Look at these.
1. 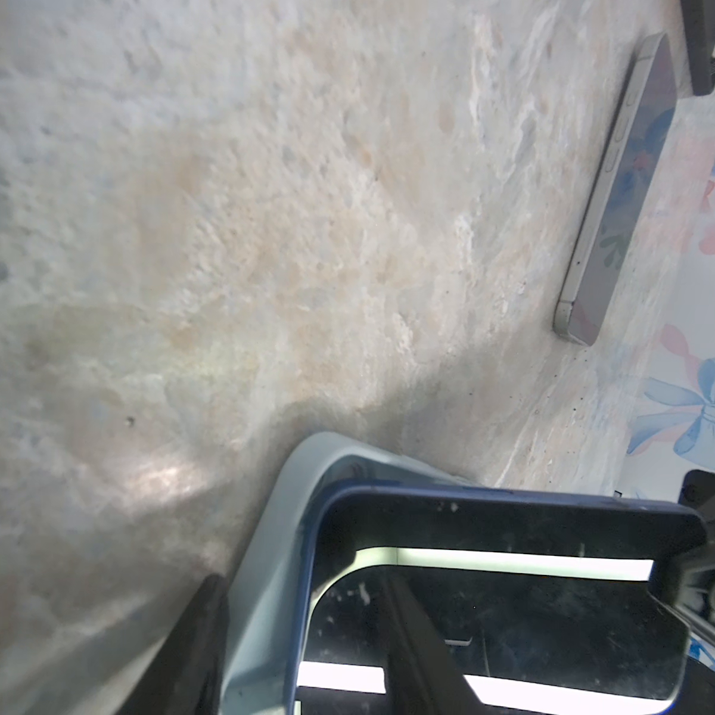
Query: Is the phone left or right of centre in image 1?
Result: right
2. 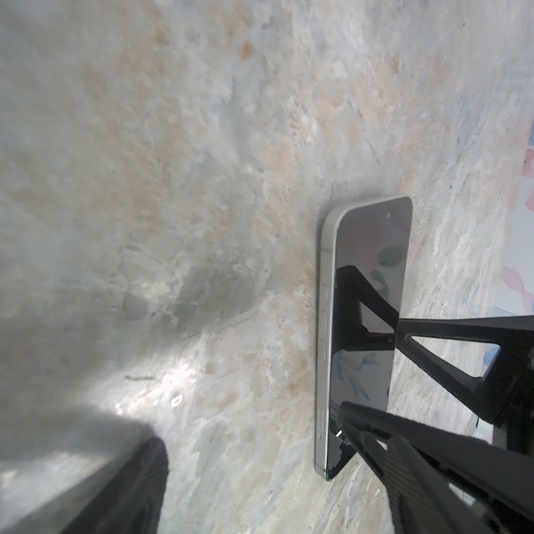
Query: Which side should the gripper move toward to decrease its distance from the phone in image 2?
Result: right
